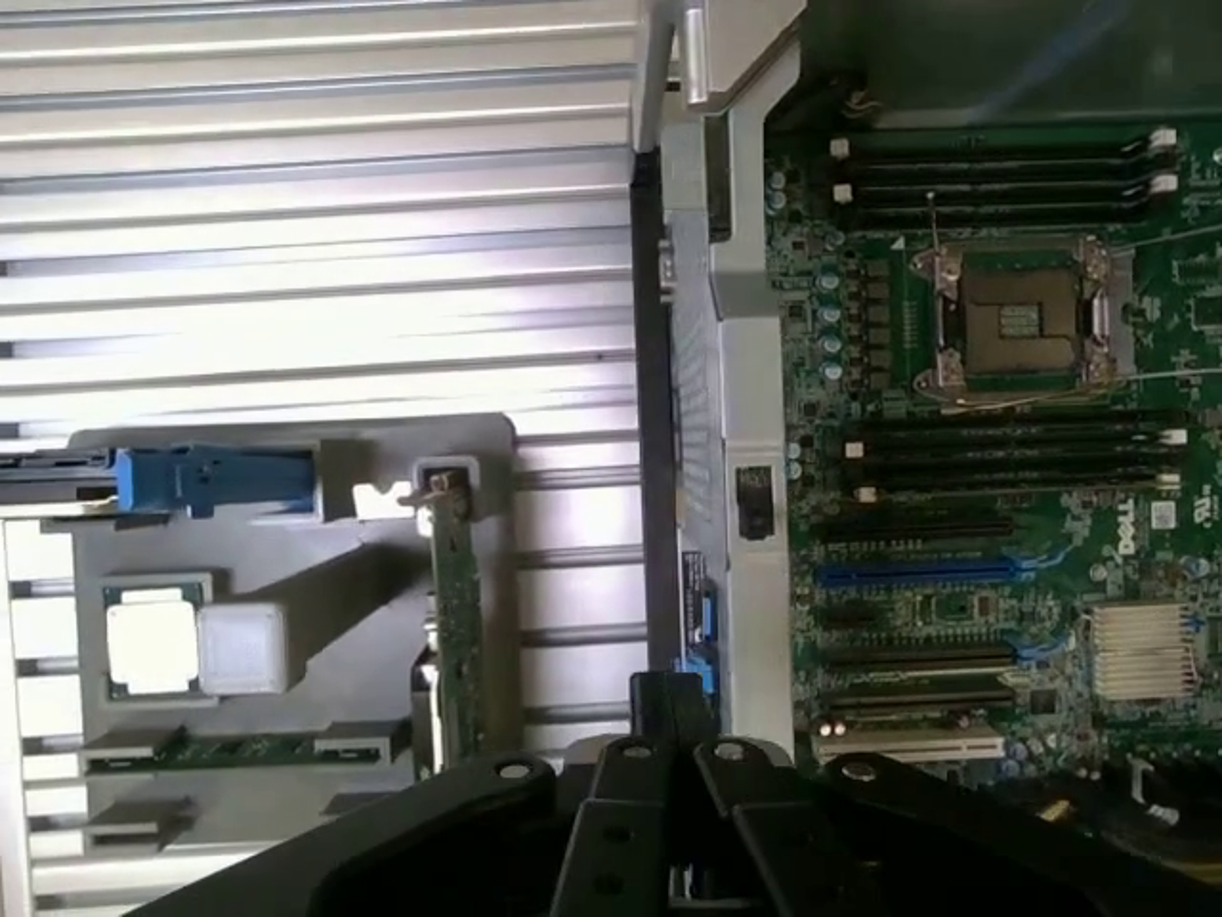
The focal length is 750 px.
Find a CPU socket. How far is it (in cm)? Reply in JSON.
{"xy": [1024, 310], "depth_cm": 34.9}
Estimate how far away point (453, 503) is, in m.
0.312
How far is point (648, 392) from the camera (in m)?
0.356
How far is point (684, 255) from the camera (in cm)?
28.0
